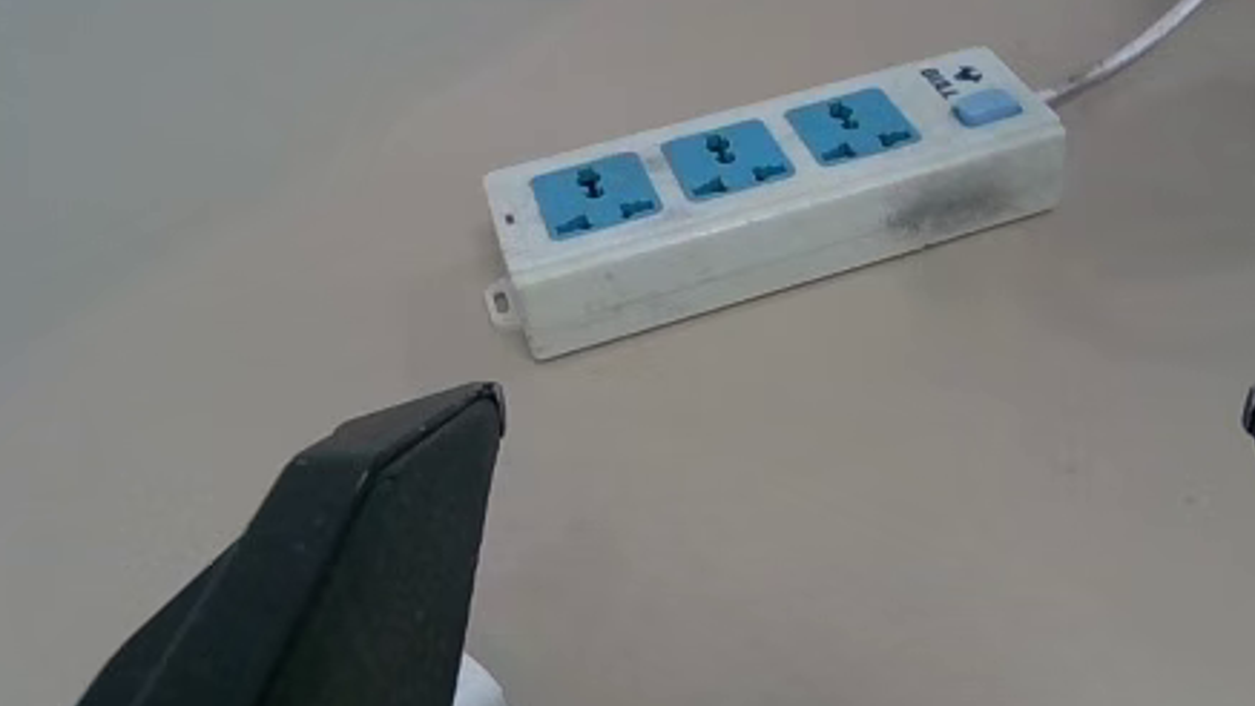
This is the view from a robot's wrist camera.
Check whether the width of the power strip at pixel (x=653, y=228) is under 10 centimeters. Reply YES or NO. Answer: YES
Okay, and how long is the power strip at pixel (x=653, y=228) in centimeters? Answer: I make the power strip at pixel (x=653, y=228) about 17.1 centimeters.
